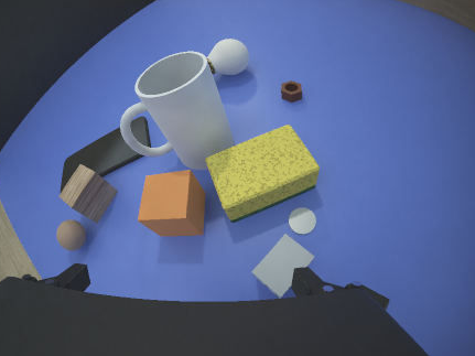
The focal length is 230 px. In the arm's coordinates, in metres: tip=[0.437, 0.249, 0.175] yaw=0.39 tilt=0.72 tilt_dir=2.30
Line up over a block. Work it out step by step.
Block: pixel (281, 265)
Spot straight below the gripper: (226, 293)
Offset right in the image ~ 0.047 m
Offset up in the image ~ 0.015 m
Image right, in the arm's axes = (cos(yaw), sin(yaw)) = (cos(0.39), sin(0.39)) = (0.925, 0.380)
Image up, in the arm's axes = (-sin(yaw), cos(yaw)) = (-0.380, 0.925)
Move = offset right * image right + offset up * image up = 0.047 * (0.925, 0.380) + 0.015 * (-0.380, 0.925) = (0.038, 0.032) m
New position = tip + move = (0.437, 0.249) + (0.038, 0.032) = (0.475, 0.281) m
Length of the move = sqrt(0.038**2 + 0.032**2) = 0.050 m
Lined up before the move (within 0.02 m)? 0.050 >= 0.02, so no
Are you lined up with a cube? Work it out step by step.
Cube: pixel (173, 204)
Spot straight below the gripper: (226, 293)
Offset right in the image ~ -0.032 m
Offset up in the image ~ 0.068 m
Image right, in the arm's axes = (cos(yaw), sin(yaw)) = (cos(0.39), sin(0.39)) = (0.925, 0.380)
Image up, in the arm's axes = (-sin(yaw), cos(yaw)) = (-0.380, 0.925)
Move = offset right * image right + offset up * image up = -0.032 * (0.925, 0.380) + 0.068 * (-0.380, 0.925) = (-0.055, 0.051) m
New position = tip + move = (0.437, 0.249) + (-0.055, 0.051) = (0.382, 0.300) m
Length of the move = sqrt((-0.055)**2 + 0.051**2) = 0.075 m
Lined up (within 0.02 m)? 0.075 >= 0.02, so no
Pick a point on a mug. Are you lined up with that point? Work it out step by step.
Mug: pixel (181, 109)
Spot straight below the gripper: (226, 293)
Offset right in the image ~ -0.013 m
Offset up in the image ~ 0.130 m
Image right, in the arm's axes = (cos(yaw), sin(yaw)) = (cos(0.39), sin(0.39)) = (0.925, 0.380)
Image up, in the arm's axes = (-sin(yaw), cos(yaw)) = (-0.380, 0.925)
Move = offset right * image right + offset up * image up = -0.013 * (0.925, 0.380) + 0.130 * (-0.380, 0.925) = (-0.061, 0.115) m
New position = tip + move = (0.437, 0.249) + (-0.061, 0.115) = (0.376, 0.364) m
Length of the move = sqrt((-0.061)**2 + 0.115**2) = 0.130 m
Lined up (within 0.02 m)? 0.130 >= 0.02, so no
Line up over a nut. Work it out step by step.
Nut: pixel (291, 95)
Spot straight below the gripper: (226, 293)
Offset right in the image ~ 0.093 m
Offset up in the image ~ 0.210 m
Image right, in the arm's axes = (cos(yaw), sin(yaw)) = (cos(0.39), sin(0.39)) = (0.925, 0.380)
Image up, in the arm's axes = (-sin(yaw), cos(yaw)) = (-0.380, 0.925)
Move = offset right * image right + offset up * image up = 0.093 * (0.925, 0.380) + 0.210 * (-0.380, 0.925) = (0.006, 0.230) m
New position = tip + move = (0.437, 0.249) + (0.006, 0.230) = (0.443, 0.479) m
Length of the move = sqrt(0.006**2 + 0.230**2) = 0.230 m
Lined up before the move (within 0.02 m)? 0.230 >= 0.02, so no
